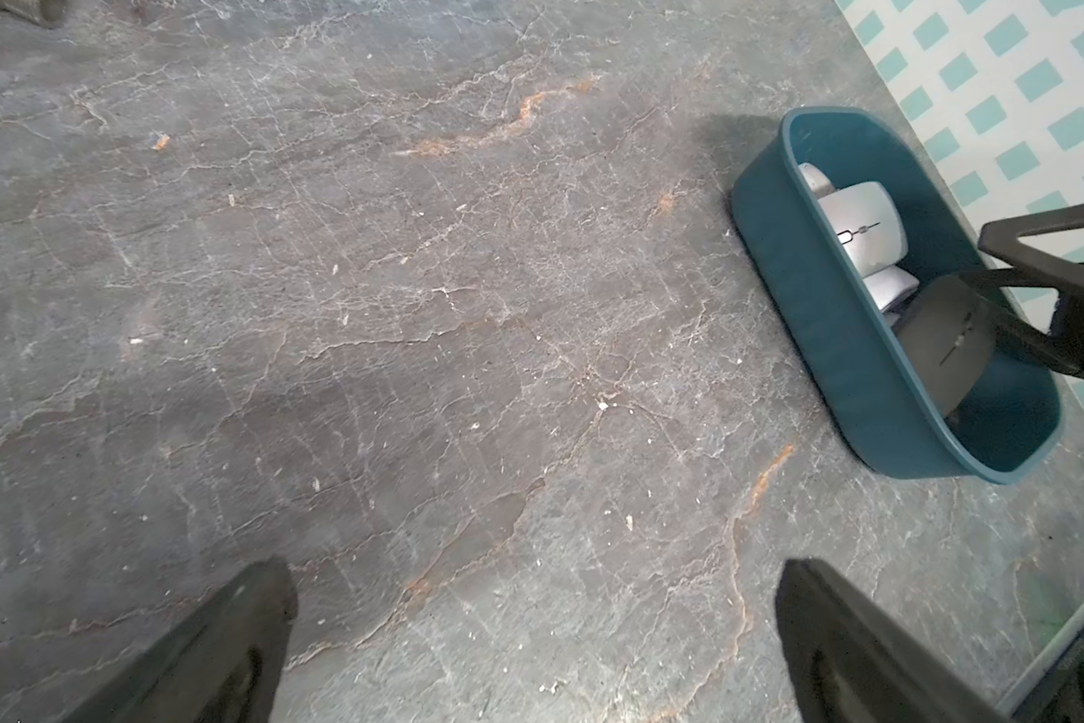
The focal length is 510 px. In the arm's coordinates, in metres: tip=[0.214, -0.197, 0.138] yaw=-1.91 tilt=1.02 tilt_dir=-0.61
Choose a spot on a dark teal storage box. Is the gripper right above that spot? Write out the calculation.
Dark teal storage box: pixel (902, 441)
Spot straight below the gripper: (396, 597)
Error right in the image ≈ 0.278 m
Error up in the image ≈ 0.075 m
Image right, in the arm's axes = (cos(yaw), sin(yaw)) = (cos(-1.91), sin(-1.91)) = (-0.333, -0.943)
Image up, in the arm's axes = (-sin(yaw), cos(yaw)) = (0.943, -0.333)
Move = error right × image right + error up × image up = 0.278 × (-0.333, -0.943) + 0.075 × (0.943, -0.333) = (-0.022, -0.287) m
Target = tip + move = (0.214, -0.197) + (-0.022, -0.287) = (0.192, -0.484) m
Distance to move = √((-0.022)² + (-0.287)²) = 0.288 m
Lined up (within 0.02 m)? 0.288 ≥ 0.02, so no
